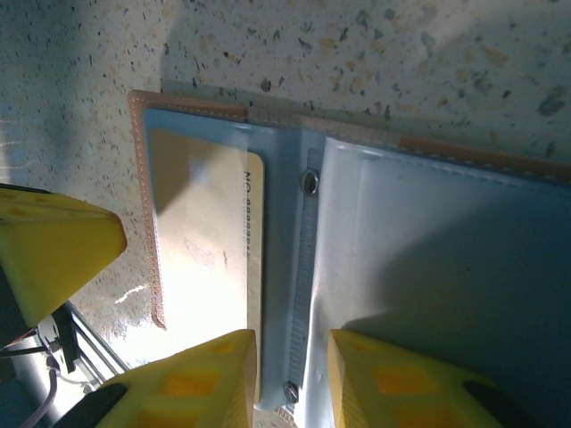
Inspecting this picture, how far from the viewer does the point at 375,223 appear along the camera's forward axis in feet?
0.242

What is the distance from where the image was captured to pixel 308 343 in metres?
0.099

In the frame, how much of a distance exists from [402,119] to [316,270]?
41 millimetres

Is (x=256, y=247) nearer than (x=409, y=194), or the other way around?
(x=409, y=194)

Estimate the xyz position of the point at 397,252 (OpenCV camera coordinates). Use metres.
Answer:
(0.023, 0.007, 0.072)

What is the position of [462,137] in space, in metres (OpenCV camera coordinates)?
(0.033, -0.015, 0.065)

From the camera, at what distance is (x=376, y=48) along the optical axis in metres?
0.071

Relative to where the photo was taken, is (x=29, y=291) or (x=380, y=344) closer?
(x=380, y=344)

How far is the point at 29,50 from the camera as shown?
0.629 ft

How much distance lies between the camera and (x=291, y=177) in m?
0.086

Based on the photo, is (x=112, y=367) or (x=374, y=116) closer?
(x=374, y=116)

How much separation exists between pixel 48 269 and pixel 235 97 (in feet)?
0.260

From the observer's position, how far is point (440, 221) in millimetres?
65

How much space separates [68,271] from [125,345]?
0.130 metres

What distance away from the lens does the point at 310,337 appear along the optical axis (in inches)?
3.83

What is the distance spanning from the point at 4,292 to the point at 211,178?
0.232 feet

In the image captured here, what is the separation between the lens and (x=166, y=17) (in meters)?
0.110

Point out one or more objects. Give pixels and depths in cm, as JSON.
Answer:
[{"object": "tan card", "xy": [201, 232], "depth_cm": 11.1}]
